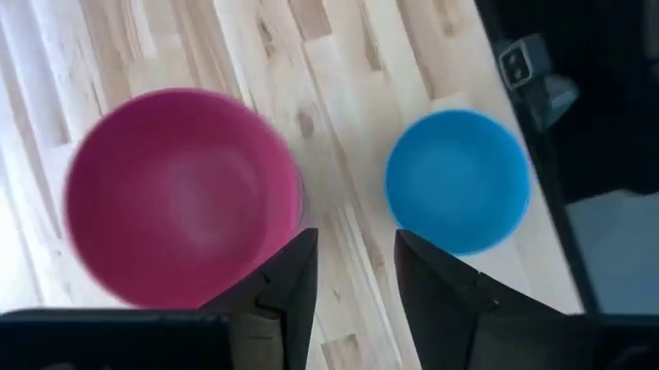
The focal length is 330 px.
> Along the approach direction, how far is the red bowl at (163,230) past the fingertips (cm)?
Approximately 14.3 centimeters.
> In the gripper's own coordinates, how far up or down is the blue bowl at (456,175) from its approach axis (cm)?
It's 6.7 centimeters down in the gripper's frame.
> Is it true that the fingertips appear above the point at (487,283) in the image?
Yes.
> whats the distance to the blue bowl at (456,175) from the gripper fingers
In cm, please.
About 32.5 centimeters from the blue bowl at (456,175).
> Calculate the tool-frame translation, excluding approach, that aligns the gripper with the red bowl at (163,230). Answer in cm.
It's 14.7 centimeters left and 6.9 centimeters down.
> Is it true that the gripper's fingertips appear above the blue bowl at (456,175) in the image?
No.
